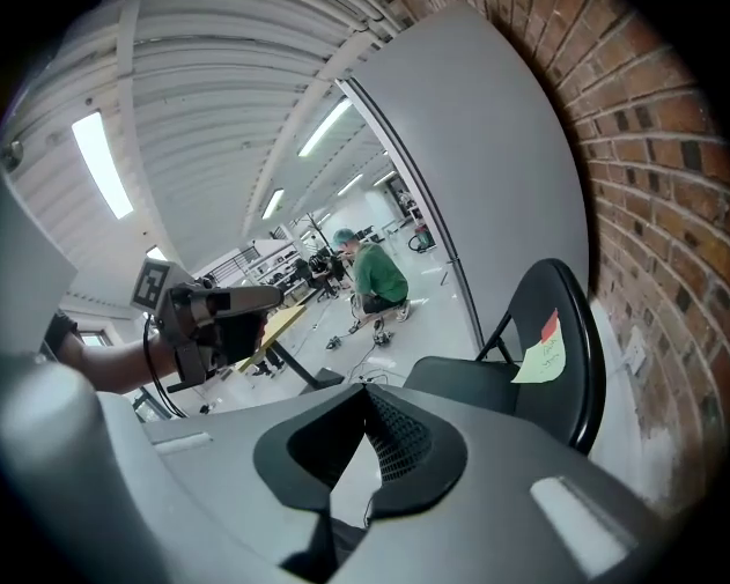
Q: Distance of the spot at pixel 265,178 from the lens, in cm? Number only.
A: 255.6
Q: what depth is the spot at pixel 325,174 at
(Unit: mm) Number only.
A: 3872
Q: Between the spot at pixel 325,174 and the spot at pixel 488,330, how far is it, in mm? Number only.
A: 4722
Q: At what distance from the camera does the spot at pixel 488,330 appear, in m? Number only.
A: 0.723
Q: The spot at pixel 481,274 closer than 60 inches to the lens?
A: Yes
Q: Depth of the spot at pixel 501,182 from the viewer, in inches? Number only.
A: 15.9
